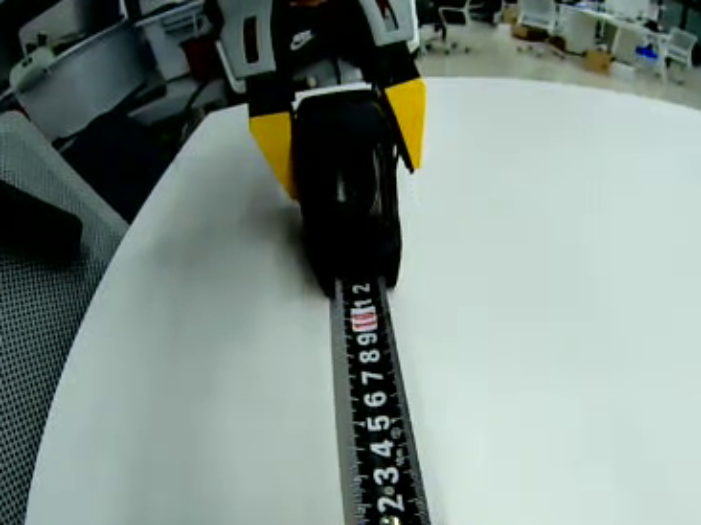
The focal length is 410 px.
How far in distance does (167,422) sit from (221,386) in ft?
0.10

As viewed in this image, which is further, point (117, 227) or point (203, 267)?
point (117, 227)

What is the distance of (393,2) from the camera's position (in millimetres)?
169

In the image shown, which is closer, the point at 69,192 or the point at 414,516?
the point at 414,516

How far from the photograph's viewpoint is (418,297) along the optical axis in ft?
0.62

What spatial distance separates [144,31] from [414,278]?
126.2 cm

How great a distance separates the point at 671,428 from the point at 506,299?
0.322 ft

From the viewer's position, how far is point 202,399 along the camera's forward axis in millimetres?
161

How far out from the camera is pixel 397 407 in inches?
5.40

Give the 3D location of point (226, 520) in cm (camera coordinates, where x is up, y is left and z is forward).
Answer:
(-8.9, 4.7, 11.9)

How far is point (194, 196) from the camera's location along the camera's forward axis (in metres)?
0.31

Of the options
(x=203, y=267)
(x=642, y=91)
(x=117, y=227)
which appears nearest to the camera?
(x=203, y=267)

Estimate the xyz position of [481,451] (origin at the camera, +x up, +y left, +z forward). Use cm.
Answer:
(-6.7, -4.6, 12.8)

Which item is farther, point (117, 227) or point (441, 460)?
point (117, 227)

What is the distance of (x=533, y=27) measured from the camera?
3.28 meters

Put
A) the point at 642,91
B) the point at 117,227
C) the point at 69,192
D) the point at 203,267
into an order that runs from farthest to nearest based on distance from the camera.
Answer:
1. the point at 642,91
2. the point at 117,227
3. the point at 69,192
4. the point at 203,267

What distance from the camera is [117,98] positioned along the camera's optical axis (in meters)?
1.00

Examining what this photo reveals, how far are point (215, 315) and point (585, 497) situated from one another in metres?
0.19

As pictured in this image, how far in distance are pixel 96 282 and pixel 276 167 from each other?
176mm

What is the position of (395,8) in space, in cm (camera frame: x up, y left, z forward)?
(12.6, -1.7, 17.1)

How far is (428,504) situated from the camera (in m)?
0.12

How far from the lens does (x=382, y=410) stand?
0.448ft

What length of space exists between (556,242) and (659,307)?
2.78 inches
